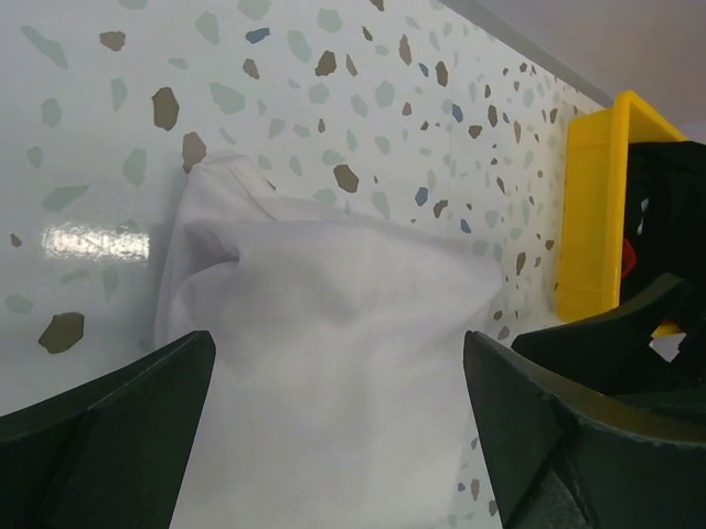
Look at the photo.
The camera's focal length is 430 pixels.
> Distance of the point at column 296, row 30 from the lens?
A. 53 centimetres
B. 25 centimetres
B
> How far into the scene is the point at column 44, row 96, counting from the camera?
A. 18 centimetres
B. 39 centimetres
A
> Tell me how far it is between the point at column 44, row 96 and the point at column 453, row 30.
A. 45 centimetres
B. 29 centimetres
B
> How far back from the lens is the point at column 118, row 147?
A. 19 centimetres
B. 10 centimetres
A
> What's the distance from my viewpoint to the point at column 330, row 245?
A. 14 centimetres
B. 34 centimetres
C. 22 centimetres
C
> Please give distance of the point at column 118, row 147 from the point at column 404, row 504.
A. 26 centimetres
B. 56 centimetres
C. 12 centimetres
A
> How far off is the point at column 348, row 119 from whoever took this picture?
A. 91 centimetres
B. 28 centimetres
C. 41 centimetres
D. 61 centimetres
B
